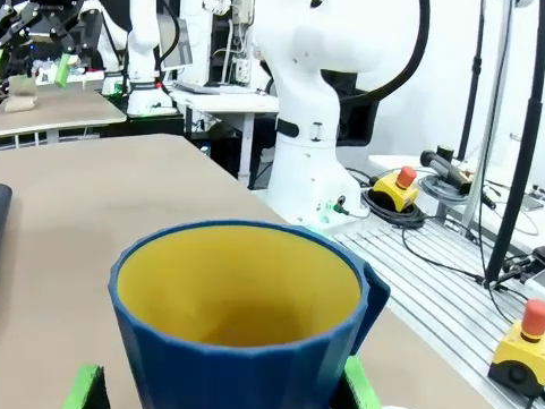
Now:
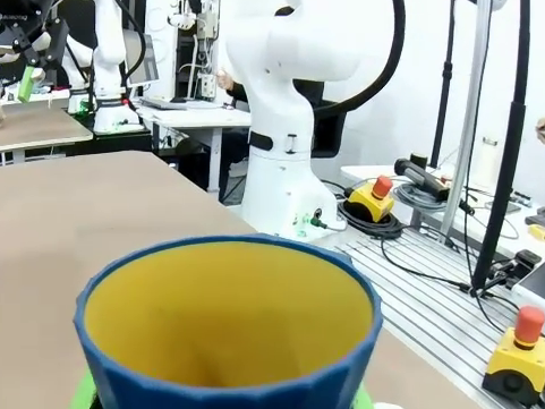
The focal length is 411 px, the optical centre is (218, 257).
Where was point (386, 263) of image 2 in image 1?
[406, 252]
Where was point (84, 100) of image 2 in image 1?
[118, 82]
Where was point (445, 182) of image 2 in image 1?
[469, 176]
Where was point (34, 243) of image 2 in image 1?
[67, 217]
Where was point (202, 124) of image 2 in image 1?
[234, 109]
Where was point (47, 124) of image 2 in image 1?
[80, 105]
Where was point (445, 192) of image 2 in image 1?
[468, 185]
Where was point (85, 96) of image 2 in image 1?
[119, 79]
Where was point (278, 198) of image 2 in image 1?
[302, 184]
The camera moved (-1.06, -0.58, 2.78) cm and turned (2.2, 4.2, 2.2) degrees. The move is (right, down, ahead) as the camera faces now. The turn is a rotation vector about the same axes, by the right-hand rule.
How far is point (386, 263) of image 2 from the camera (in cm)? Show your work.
Same point in image 1: (406, 252)
Lens distortion: too large to triangulate
Estimated depth ≈ 70.4 cm
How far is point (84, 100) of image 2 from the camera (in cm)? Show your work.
Same point in image 1: (118, 82)
Lens distortion: too large to triangulate
Estimated depth ≈ 222.2 cm
